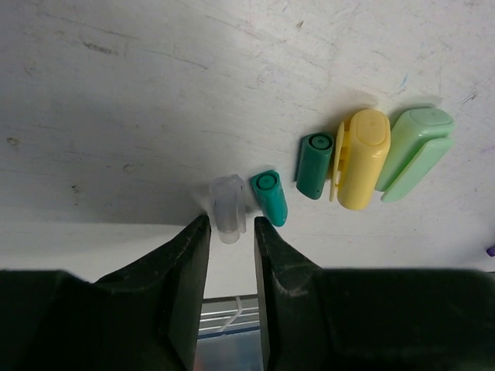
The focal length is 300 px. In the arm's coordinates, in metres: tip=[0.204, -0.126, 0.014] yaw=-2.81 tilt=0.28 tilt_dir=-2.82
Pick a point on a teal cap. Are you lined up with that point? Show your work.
Teal cap: pixel (269, 197)
Where the gripper would land: (230, 222)
Offset right in the picture ≈ 0.015 m
Offset up in the picture ≈ 0.023 m
Picture right, in the arm's axes = (cos(yaw), sin(yaw)) = (cos(-2.81), sin(-2.81)) = (-0.946, -0.326)
Picture up, in the arm's axes = (-sin(yaw), cos(yaw)) = (0.326, -0.946)
Move = offset right × picture right + offset up × picture up = 0.015 × (-0.946, -0.326) + 0.023 × (0.326, -0.946) = (-0.007, -0.027) m
Goal = tip + move = (0.204, -0.126) + (-0.007, -0.027) = (0.197, -0.153) m
Length of the move = √((-0.007)² + (-0.027)²) = 0.028 m
Lined up (within 0.02 m)? 0.028 ≥ 0.02, so no
